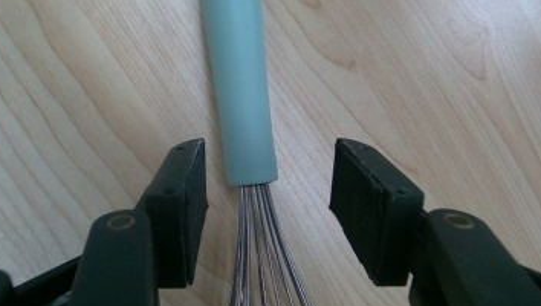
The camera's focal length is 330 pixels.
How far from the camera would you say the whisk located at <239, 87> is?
133 millimetres

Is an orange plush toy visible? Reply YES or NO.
NO

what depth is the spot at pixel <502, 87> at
190 millimetres

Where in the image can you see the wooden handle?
no wooden handle visible

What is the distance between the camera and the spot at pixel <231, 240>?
157 millimetres

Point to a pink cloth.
not in view

